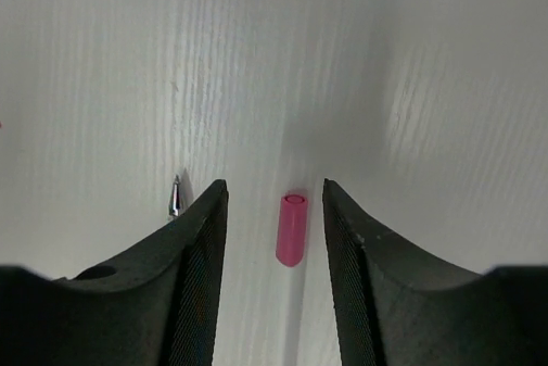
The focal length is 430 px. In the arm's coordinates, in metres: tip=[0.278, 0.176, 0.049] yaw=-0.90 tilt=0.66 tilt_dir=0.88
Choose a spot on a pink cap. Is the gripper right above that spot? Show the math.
Pink cap: pixel (292, 228)
Going straight down, the gripper lands at: (288, 156)
Offset right in the image ~ 0.002 m
Offset up in the image ~ -0.031 m
Image right, in the arm's axes = (cos(yaw), sin(yaw)) = (cos(-0.90), sin(-0.90)) = (0.622, -0.783)
Image up, in the arm's axes = (-sin(yaw), cos(yaw)) = (0.783, 0.622)
Move = offset right * image right + offset up * image up = 0.002 * (0.622, -0.783) + (-0.031) * (0.783, 0.622) = (-0.023, -0.021) m
Target = tip + move = (0.278, 0.176) + (-0.023, -0.021) = (0.255, 0.155) m
Distance to move = sqrt((-0.023)**2 + (-0.021)**2) = 0.031 m
Lined up (within 0.02 m)? 0.031 >= 0.02, so no
